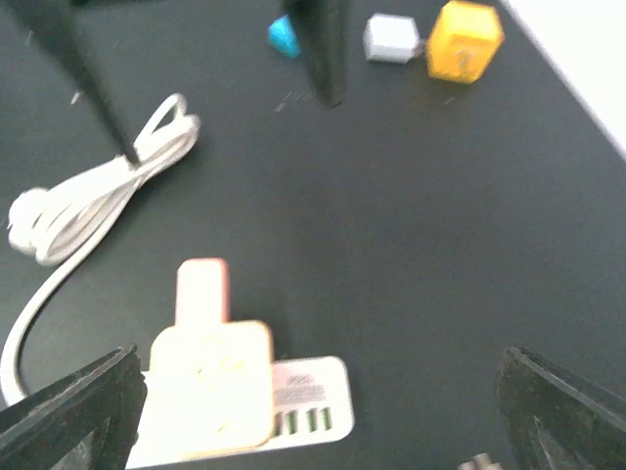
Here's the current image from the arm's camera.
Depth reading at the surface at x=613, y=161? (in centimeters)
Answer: 44.6
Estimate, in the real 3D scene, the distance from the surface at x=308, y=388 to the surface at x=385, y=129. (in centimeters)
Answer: 28.6
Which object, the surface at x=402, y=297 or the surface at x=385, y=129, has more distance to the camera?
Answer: surface at x=385, y=129
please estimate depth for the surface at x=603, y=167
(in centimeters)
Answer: 43.7
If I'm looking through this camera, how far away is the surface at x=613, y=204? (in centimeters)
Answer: 40.9
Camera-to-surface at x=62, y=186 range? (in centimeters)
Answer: 28.8
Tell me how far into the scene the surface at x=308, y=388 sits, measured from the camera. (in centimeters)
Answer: 24.0
